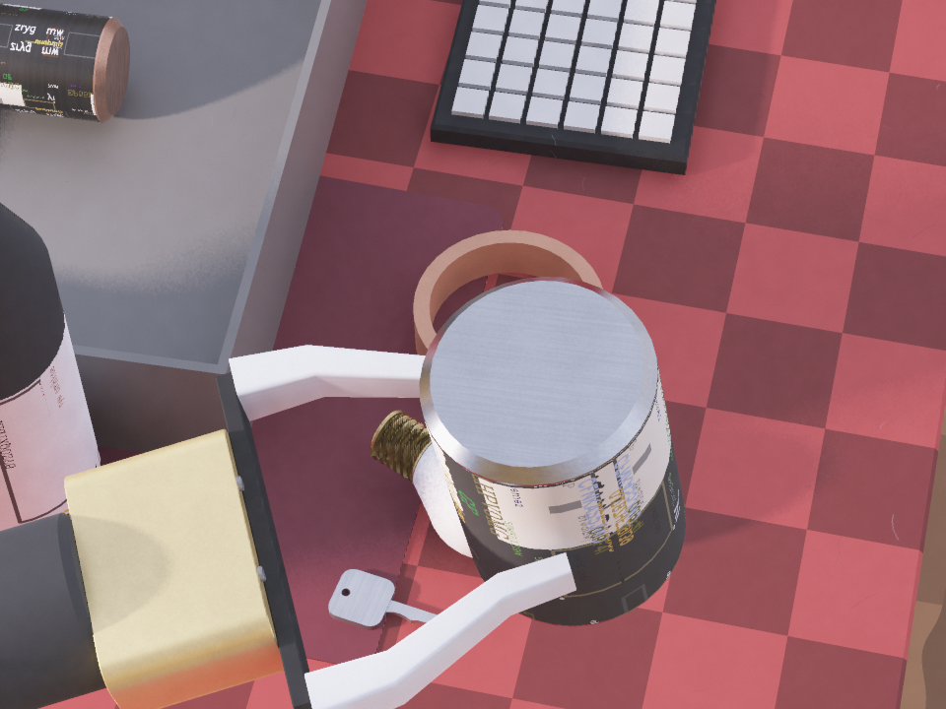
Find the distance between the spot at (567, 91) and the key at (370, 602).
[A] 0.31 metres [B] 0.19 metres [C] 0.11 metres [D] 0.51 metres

A

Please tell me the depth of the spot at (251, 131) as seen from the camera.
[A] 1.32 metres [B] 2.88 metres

A

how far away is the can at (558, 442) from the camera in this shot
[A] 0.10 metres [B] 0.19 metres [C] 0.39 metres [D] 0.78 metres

D

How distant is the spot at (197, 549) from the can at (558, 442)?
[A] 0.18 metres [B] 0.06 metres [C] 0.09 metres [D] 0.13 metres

D

